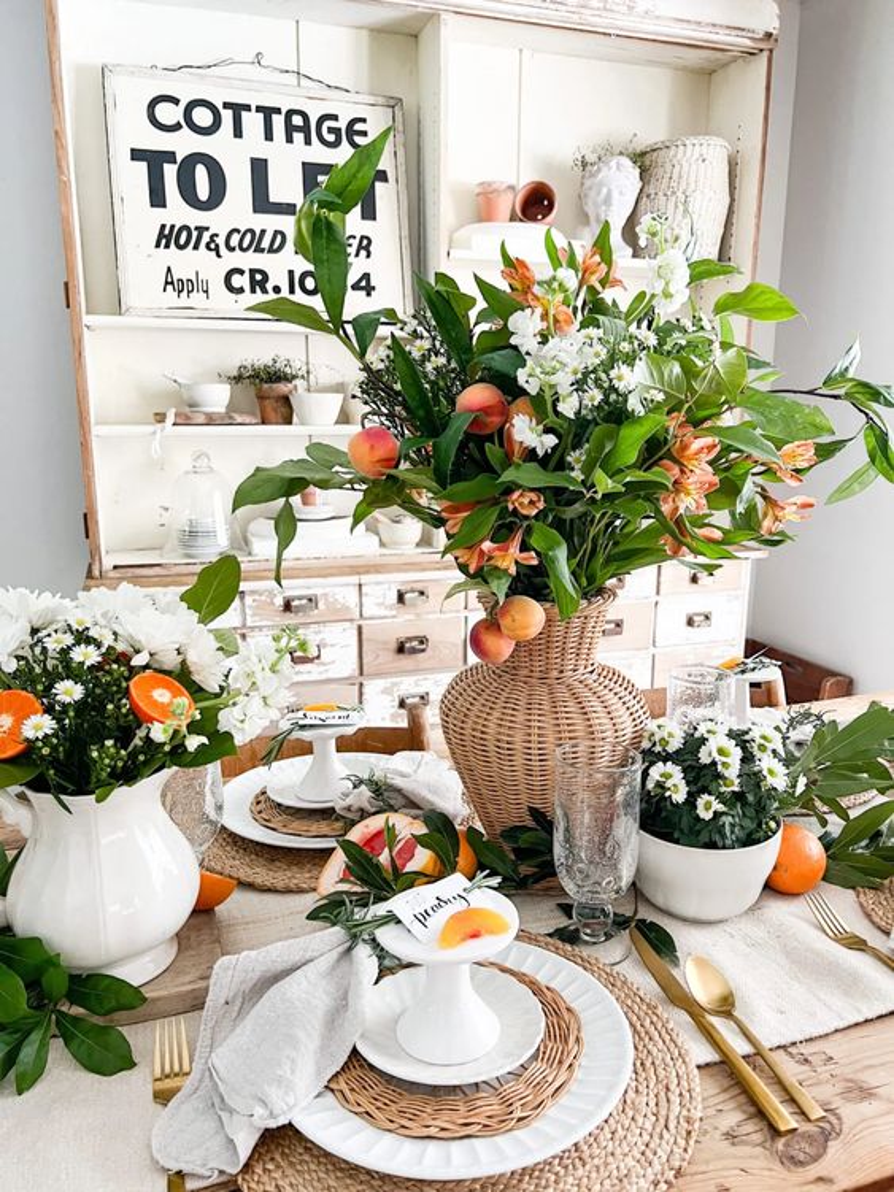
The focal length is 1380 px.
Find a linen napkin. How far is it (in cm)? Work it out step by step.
Pixel: (264, 1048)
Opposite edges: (175, 1168), (346, 937)
Size in pixels = sqrt((346 - 175)**2 + (1168 - 937)**2) = 287 px
Real size ~ 23.2 cm
Depth = focal length * real size / size in pixels = 1380 * 23.2 / 287 = 111.6 cm
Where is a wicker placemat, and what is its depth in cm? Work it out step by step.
Pixel: (472, 1099)
Opposite edges: (351, 1111), (580, 1051)
Size in pixels = sqrt((580 - 351)**2 + (1111 - 1051)**2) = 237 px
Real size ~ 18.5 cm
Depth = focal length * real size / size in pixels = 1380 * 18.5 / 237 = 107.7 cm
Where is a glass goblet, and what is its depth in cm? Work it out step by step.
Pixel: (596, 838)
Opposite edges: (589, 742), (602, 959)
Size in pixels = sqrt((602 - 589)**2 + (959 - 742)**2) = 217 px
Real size ~ 20.3 cm
Depth = focal length * real size / size in pixels = 1380 * 20.3 / 217 = 129.1 cm
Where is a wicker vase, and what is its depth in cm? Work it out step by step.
Pixel: (537, 715)
Opposite edges: (467, 794), (610, 594)
Size in pixels = sqrt((610 - 467)**2 + (794 - 594)**2) = 246 px
Real size ~ 25.4 cm
Depth = focal length * real size / size in pixels = 1380 * 25.4 / 246 = 142.5 cm
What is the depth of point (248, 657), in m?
1.257
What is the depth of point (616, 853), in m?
1.290
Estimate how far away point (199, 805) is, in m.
1.344
